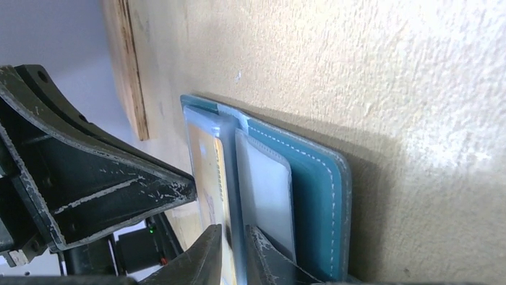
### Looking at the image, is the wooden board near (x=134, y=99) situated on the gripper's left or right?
left

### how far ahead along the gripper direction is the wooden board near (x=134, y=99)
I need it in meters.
about 0.266 meters

